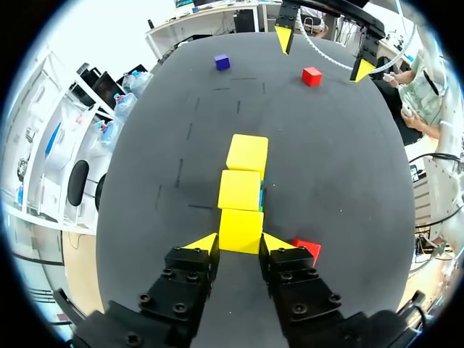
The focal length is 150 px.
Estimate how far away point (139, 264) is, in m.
0.185
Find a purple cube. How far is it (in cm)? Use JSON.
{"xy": [222, 63], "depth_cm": 28.8}
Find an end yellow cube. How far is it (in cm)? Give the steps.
Location: (241, 230)
Edges: (219, 229), (261, 233)
Span in pixels = √((261 - 219)² + (233 - 229)²) = 42 px
Actual span ≈ 3.1 cm
Distance = focal length · actual span / span in pixels = 150 · 3.1 / 42 = 11.1 cm
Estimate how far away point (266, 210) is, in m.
0.193
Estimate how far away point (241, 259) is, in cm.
17.7
